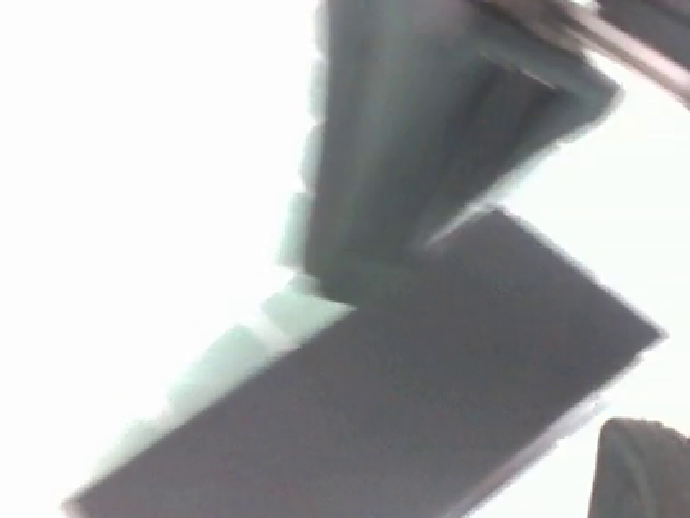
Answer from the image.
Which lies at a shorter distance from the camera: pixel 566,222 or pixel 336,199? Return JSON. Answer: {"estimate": "pixel 336,199"}
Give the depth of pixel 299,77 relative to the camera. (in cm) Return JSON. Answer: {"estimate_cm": 37.9}
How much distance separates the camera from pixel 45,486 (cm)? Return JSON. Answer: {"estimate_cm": 29.7}
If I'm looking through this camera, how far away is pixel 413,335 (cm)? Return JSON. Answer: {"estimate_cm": 29.7}
